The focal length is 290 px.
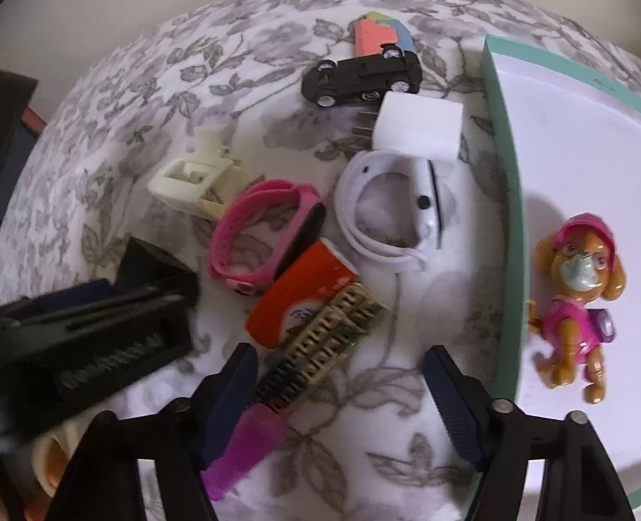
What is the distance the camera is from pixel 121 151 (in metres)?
0.22

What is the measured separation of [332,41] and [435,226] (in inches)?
7.87

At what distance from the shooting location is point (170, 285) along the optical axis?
12.8 centimetres

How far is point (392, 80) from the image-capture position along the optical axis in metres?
0.14

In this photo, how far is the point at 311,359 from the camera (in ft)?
0.38

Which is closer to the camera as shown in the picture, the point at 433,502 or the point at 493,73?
the point at 433,502

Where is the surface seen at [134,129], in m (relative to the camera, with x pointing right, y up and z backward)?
(-0.191, 0.134, -0.228)

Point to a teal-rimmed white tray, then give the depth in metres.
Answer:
(508,165), 0.112 metres

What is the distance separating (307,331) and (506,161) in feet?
0.41

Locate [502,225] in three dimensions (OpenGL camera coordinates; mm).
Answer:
(92, 19, -125)

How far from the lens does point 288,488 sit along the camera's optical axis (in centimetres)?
11.3

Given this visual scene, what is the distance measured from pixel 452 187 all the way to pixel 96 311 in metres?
0.17

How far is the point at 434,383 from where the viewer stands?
0.10m

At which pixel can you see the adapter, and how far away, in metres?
(146,263), 0.134 metres

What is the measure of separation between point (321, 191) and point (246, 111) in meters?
0.10

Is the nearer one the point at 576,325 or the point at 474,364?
the point at 576,325

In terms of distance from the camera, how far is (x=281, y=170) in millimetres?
164

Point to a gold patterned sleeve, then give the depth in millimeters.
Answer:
(286,381), 116 millimeters

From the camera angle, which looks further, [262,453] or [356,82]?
[356,82]

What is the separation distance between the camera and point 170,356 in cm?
7.9
